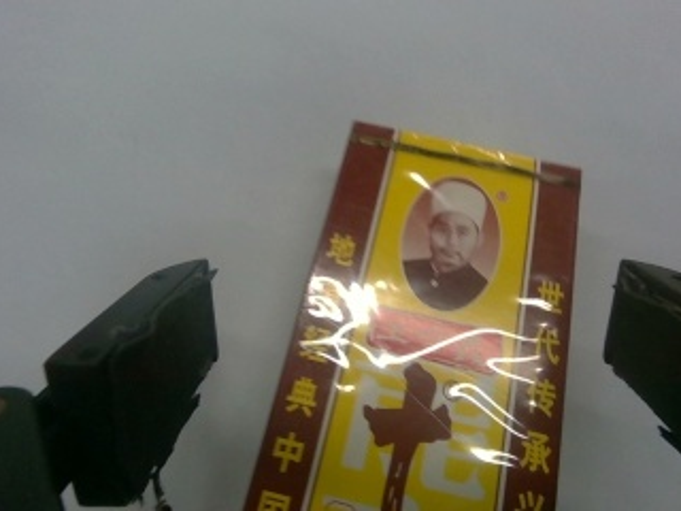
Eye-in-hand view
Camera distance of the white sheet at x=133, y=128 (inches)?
around 5.8 in
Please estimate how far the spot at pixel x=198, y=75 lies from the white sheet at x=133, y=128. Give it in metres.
around 0.027 m
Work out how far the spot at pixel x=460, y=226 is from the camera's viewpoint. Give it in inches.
around 4.1 in
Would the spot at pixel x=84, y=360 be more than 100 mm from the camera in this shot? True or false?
false
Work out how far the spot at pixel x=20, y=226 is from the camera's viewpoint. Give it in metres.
around 0.137 m
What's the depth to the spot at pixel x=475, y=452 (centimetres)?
around 8.9 cm
